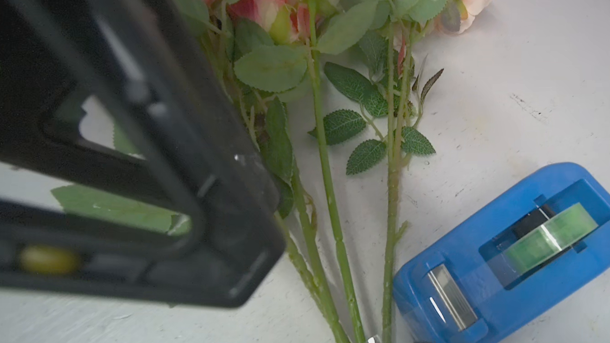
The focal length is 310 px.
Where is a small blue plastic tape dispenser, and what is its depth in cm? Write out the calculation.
Pixel: (554, 232)
Edges: (411, 330), (609, 193)
Apparent span = √((609 − 411)² + (330 − 193)²) = 241 px
True span ≈ 12.0 cm
Depth = focal length × true span / apparent span = 310 × 12.0 / 241 = 15.4 cm
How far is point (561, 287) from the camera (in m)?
0.141
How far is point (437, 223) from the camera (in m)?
0.195
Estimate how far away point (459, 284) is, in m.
0.146
